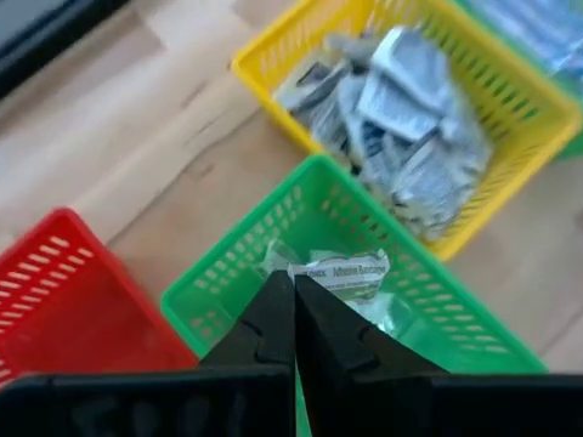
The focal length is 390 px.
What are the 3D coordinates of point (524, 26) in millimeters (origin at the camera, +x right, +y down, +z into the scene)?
(143, -119, 253)

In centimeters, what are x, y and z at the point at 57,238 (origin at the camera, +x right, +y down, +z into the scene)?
(-12.6, 1.1, 20.2)

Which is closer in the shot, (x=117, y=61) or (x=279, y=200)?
(x=279, y=200)

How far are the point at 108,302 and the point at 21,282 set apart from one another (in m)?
0.05

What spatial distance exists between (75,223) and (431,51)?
0.21m

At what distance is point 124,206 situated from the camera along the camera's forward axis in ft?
0.83

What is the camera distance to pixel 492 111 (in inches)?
9.61

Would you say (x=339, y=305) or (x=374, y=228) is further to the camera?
(x=374, y=228)

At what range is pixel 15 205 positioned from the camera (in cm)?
24.9

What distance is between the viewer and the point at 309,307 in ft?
0.28

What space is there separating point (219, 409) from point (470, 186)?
0.724 feet

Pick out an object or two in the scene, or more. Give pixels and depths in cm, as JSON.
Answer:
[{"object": "pale packet", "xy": [346, 270], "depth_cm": 12.1}]

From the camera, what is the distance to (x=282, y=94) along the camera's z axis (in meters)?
0.25

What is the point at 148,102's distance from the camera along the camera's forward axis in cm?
26.7

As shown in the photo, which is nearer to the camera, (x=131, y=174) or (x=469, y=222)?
(x=469, y=222)

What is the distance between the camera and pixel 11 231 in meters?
0.25

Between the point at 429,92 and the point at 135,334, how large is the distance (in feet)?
0.72

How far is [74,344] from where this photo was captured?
23.1 cm
